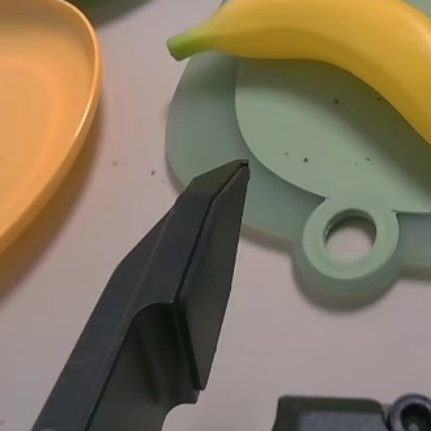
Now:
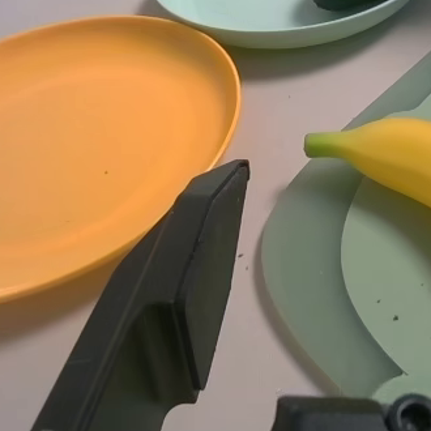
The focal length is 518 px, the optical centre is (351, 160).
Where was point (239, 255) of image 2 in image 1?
[152, 173]
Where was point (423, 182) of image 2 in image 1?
[286, 33]
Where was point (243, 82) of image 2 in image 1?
[97, 26]
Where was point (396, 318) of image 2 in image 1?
[306, 159]
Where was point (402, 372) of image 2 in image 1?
[324, 198]
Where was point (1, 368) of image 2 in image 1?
out of view
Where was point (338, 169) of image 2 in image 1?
[213, 61]
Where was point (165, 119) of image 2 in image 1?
[35, 88]
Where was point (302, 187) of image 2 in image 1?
[184, 92]
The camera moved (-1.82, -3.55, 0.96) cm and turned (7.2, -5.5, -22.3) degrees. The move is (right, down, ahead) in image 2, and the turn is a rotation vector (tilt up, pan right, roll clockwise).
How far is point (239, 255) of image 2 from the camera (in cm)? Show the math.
Match in image 1: (152, 173)
Lens distortion: small
With the camera's turn undone = (152, 173) rotated by (-7.2, 5.5, 22.3) degrees = (203, 170)
Parallax in y = 170 − 255 = -85 px
Pixels from centre = 170 − 160 = 10 px
Depth = (focal length × move down − pixels from centre × move ahead) ÷ parallax = (518 × (-3.55) − 10 × 0.96) ÷ (-85) = (-1838.9 − 9.6) ÷ (-85) = -1848.5 ÷ (-85) = 21.7 cm
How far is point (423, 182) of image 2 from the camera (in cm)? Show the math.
Match in image 1: (286, 33)
Lens distortion: small
With the camera's turn undone = (286, 33) rotated by (-7.2, 5.5, 22.3) degrees = (375, 94)
Parallax in y = 94 − 182 = -88 px
Pixels from centre = 94 − 160 = -66 px
Depth = (focal length × move down − pixels from centre × move ahead) ÷ parallax = (518 × (-3.55) − (-66) × 0.96) ÷ (-88) = (-1838.9 − (-63.36)) ÷ (-88) = -1775.54 ÷ (-88) = 20.2 cm
